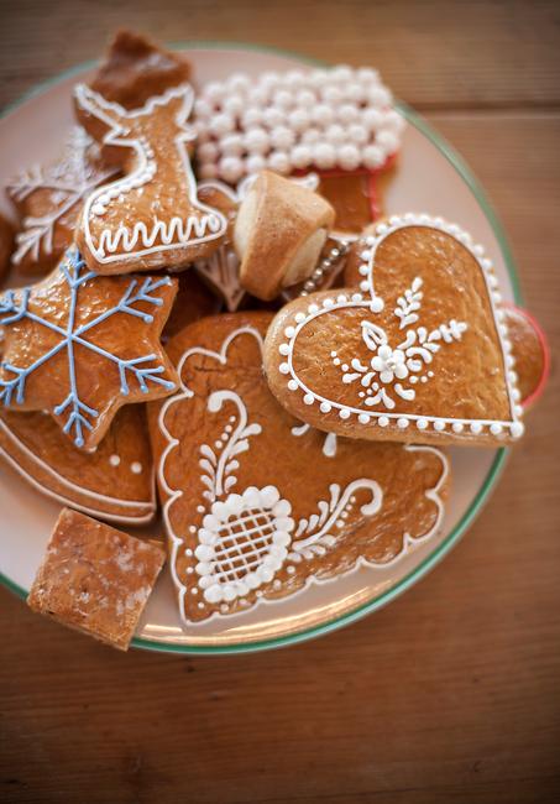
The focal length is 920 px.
Calculate the distance from the light brown cookie at (272, 483) to the snowflake-shaped cookie at (55, 201). A rough figure will do.
It comes to 140 mm.
Give an estimate of the distance between the reindeer-shaped cookie at (146, 188) and the square gingerbread cookie at (95, 578). A rough figure will do.
143 mm or so.
From this vantage point, how far off is the cookie with white pearl beads at (403, 343)? A rough figure will do.
Its depth is about 332 mm.
